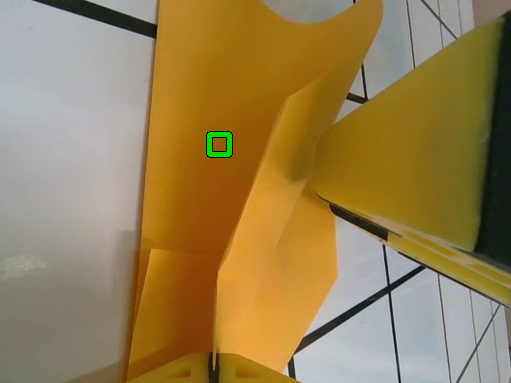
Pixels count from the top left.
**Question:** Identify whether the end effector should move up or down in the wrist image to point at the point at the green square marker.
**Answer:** up

